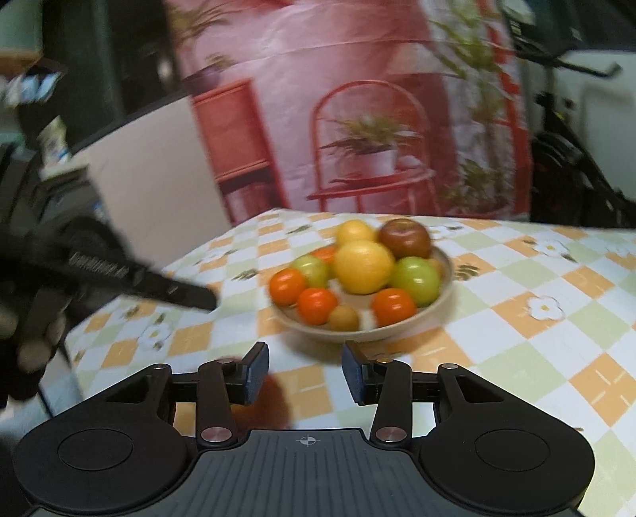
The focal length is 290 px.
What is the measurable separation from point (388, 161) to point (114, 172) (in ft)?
3.868

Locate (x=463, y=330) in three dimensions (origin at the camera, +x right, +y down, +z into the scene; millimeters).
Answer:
(137, 45, 226)

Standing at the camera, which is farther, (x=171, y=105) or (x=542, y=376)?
(x=171, y=105)

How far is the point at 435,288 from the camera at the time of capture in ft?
0.803

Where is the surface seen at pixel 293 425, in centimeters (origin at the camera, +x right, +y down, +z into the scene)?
(-0.7, 10.3, 19.1)

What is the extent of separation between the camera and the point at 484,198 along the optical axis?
984mm

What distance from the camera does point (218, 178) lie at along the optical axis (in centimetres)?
89.7

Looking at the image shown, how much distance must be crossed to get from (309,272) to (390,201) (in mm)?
774

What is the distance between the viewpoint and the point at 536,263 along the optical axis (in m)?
0.270

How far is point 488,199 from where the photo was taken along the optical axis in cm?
98.5

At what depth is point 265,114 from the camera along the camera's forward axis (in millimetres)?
820

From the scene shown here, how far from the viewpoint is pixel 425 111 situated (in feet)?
2.749

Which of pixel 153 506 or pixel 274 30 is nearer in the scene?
pixel 153 506

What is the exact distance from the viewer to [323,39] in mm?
714

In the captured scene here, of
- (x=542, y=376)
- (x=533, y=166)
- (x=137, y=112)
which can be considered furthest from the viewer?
(x=137, y=112)

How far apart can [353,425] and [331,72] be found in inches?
37.52

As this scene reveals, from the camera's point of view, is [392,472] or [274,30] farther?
[274,30]

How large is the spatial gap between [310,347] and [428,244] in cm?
16.0

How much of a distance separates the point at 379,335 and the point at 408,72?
956 mm

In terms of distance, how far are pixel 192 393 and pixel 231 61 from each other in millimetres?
977

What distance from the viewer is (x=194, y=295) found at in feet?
0.647

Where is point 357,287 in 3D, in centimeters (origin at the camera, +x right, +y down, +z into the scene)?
(5.3, 0.9, 28.6)

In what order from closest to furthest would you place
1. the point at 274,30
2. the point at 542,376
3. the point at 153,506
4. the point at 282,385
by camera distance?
the point at 153,506
the point at 542,376
the point at 282,385
the point at 274,30
